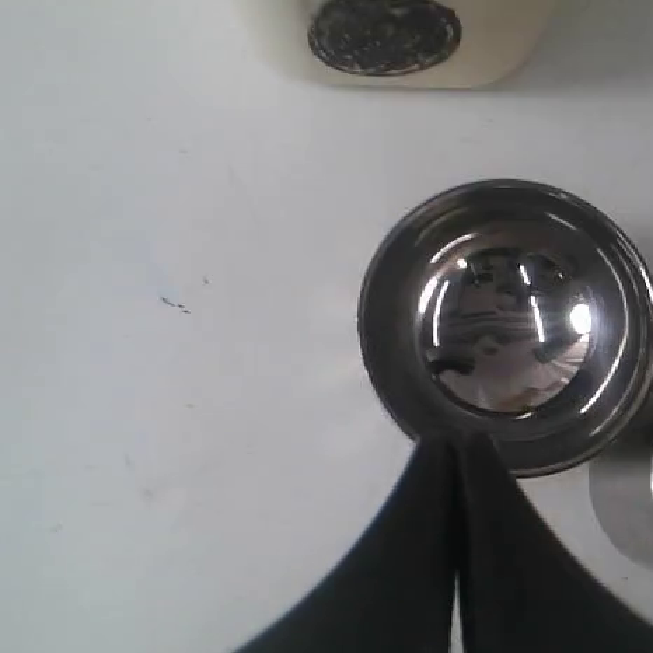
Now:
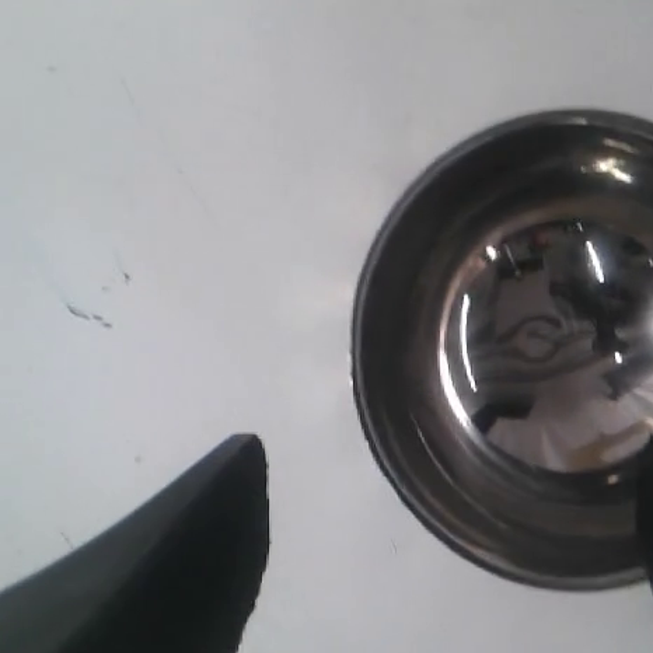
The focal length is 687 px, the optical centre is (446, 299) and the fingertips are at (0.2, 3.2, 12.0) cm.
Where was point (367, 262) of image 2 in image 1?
[376, 255]
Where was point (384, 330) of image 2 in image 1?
[383, 299]
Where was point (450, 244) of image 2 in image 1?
[433, 255]
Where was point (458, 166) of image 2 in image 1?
[443, 205]
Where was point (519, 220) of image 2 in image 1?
[479, 241]
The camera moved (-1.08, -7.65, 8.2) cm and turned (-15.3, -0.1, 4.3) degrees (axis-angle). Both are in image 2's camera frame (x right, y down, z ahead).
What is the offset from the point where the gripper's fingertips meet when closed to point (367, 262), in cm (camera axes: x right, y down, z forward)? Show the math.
In image 1: (376, 255)
Lens distortion: small
Without the rotation = (376, 255) rotated by (15.3, 0.1, -4.3) degrees = (363, 69)
Disparity in y = 69 − 262 = -193 px
Pixels from centre = 69 − 299 = -230 px
Depth = (focal length × move down − pixels from centre × move ahead) / disparity = (687 × (-7.65) − (-230) × 8.2) / (-193) = (-5255.55 − (-1886)) / (-193) = -3369.55 / (-193) = 17.5 cm
Right of the camera = (x − centre x) × depth / focal length = (367 − 446) × 17.5 / 687 = -2.0 cm
Down from the camera = (y − centre y) × depth / focal length = (262 − 299) × 17.5 / 687 = -0.9 cm
Offset = (right, down, depth) − fingertips = (-2.0, -0.9, 17.5) − (0.2, 3.2, 12.0) = (-2.2, -4.1, 5.5) cm
Is that point where the fingertips would close? no
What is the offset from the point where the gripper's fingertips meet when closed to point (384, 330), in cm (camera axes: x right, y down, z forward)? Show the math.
In image 1: (383, 299)
Lens distortion: small
Without the rotation = (383, 299) rotated by (15.3, 0.1, -4.3) degrees = (375, 116)
Disparity in y = 116 − 330 = -214 px
Pixels from centre = 116 − 299 = -183 px
Depth = (focal length × move down − pixels from centre × move ahead) / disparity = (687 × (-7.65) − (-183) × 8.2) / (-214) = (-5255.55 − (-1500.6)) / (-214) = -3754.95 / (-214) = 17.5 cm
Right of the camera = (x − centre x) × depth / focal length = (384 − 446) × 17.5 / 687 = -1.6 cm
Down from the camera = (y − centre y) × depth / focal length = (330 − 299) × 17.5 / 687 = 0.8 cm
Offset = (right, down, depth) − fingertips = (-1.6, 0.8, 17.5) − (0.2, 3.2, 12.0) = (-1.8, -2.4, 5.5) cm
Is that point where the fingertips would close? no
